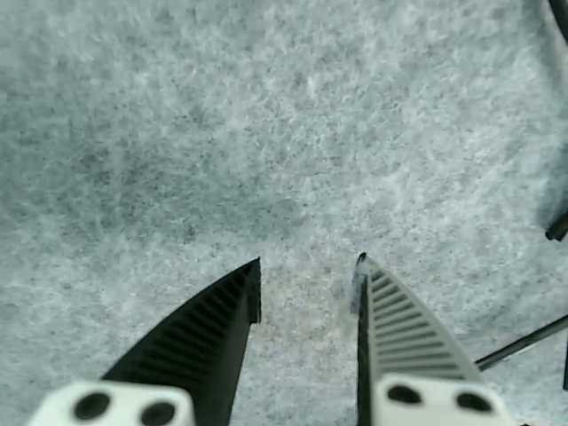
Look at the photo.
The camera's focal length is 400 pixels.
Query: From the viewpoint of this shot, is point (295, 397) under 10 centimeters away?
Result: nope
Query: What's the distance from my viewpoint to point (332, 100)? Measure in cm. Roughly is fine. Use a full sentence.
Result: Measured from the camera, point (332, 100) is 12 centimeters away.
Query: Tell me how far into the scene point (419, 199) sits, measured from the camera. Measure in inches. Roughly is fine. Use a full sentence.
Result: In this image, the depth of point (419, 199) is roughly 5 inches.
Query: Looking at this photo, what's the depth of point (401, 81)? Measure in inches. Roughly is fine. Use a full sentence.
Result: Point (401, 81) sits 5 inches from the camera.
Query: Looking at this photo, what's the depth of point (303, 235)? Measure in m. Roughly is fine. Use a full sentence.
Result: The camera sees point (303, 235) at a depth of 0.14 meters.
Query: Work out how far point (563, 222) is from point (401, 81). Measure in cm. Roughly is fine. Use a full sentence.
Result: Going straight from point (563, 222) to point (401, 81) covers 8 centimeters.
